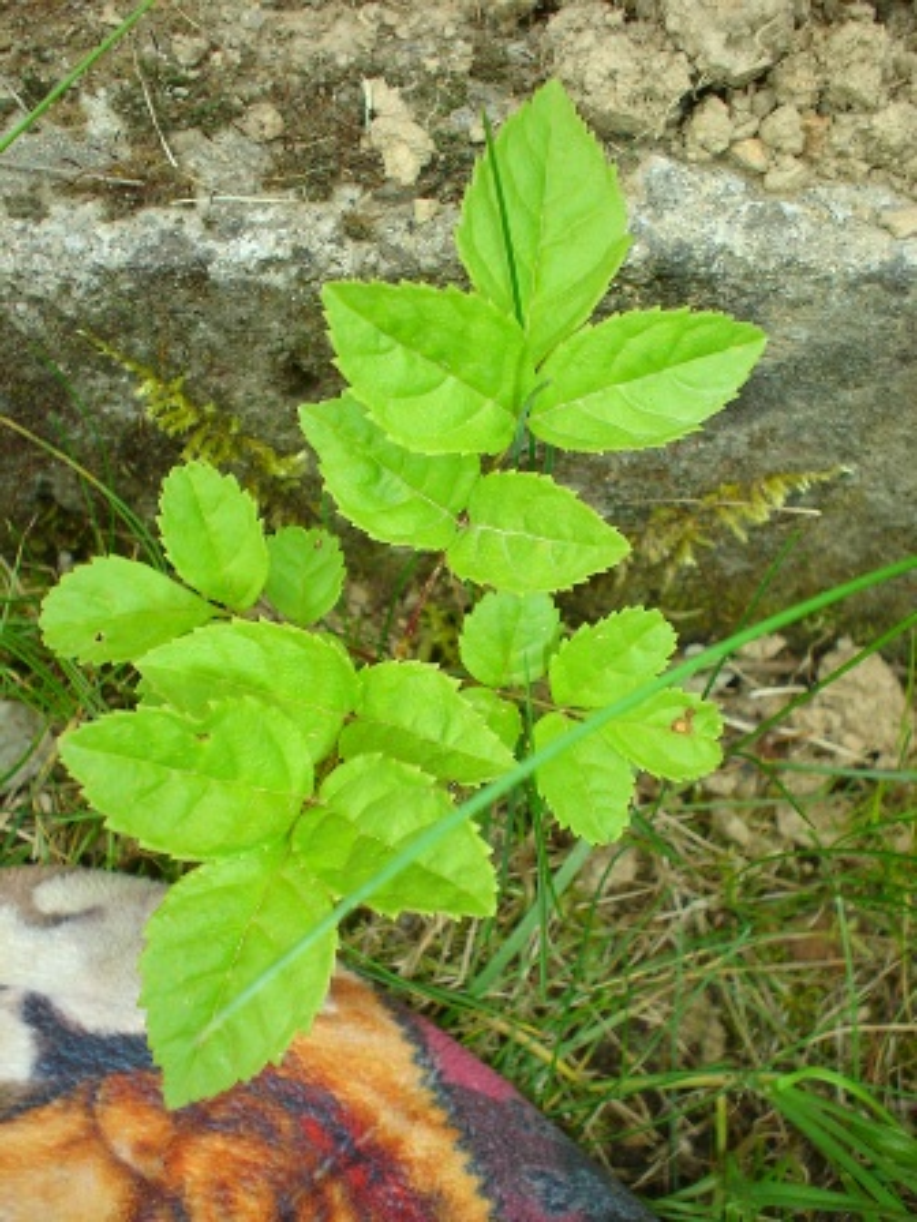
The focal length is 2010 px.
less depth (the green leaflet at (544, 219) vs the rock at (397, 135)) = green leaflet
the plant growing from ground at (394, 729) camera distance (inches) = 13.6
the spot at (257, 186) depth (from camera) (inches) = 15.2
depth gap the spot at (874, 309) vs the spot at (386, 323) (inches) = 2.7
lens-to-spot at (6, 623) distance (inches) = 17.6
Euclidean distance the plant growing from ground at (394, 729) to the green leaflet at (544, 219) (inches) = 3.5
